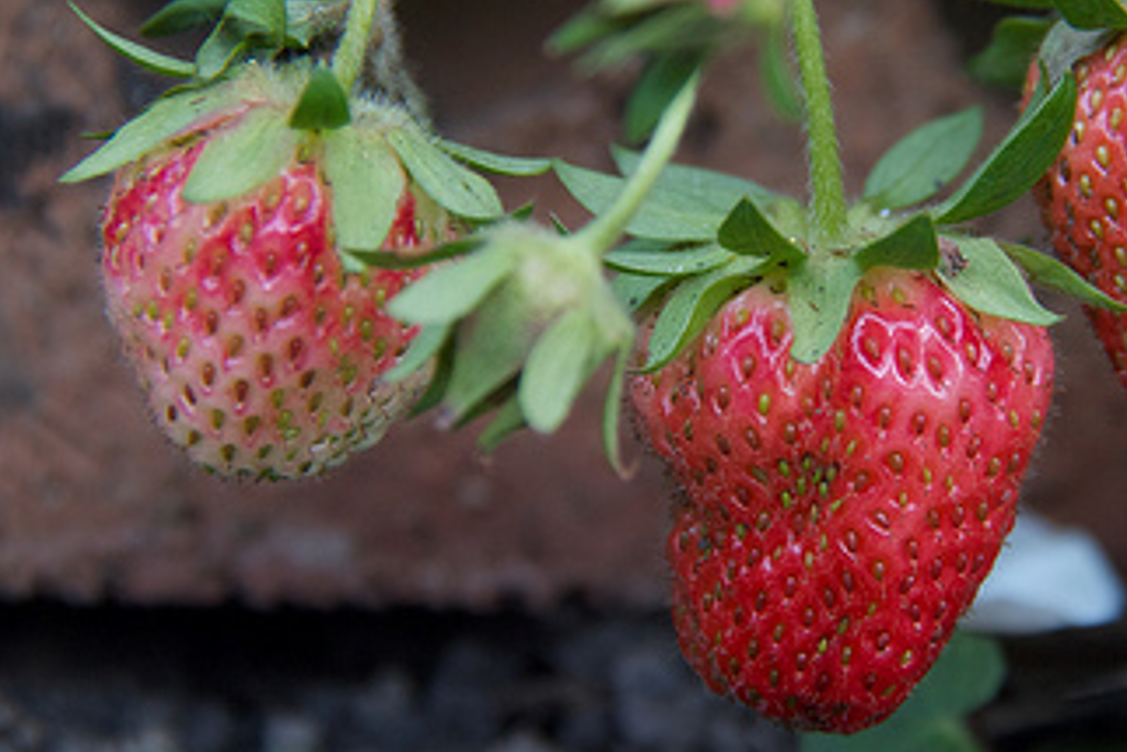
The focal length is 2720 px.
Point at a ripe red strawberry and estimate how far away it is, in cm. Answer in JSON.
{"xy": [841, 491], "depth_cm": 20.0}
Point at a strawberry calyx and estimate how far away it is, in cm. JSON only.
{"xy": [817, 271], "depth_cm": 20.3}
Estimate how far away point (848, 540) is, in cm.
20.0
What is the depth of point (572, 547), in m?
0.278
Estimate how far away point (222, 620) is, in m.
0.277
